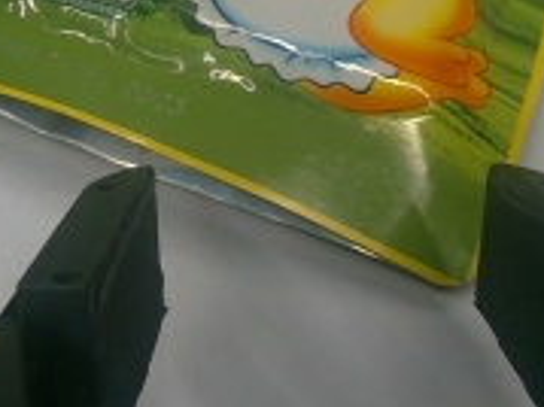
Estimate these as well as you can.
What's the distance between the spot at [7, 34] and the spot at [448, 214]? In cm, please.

8.9

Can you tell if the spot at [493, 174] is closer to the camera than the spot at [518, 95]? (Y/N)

Y

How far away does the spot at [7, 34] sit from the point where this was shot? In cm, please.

12.4

